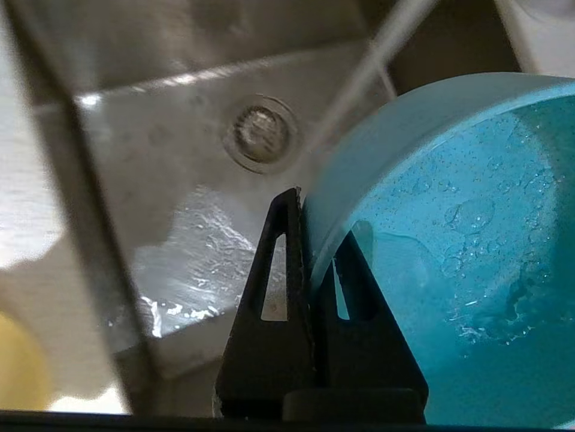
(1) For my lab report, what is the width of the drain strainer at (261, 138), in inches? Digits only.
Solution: 4
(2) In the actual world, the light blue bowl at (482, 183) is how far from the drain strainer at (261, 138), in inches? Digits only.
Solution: 18
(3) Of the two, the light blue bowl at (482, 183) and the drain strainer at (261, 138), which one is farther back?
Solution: drain strainer
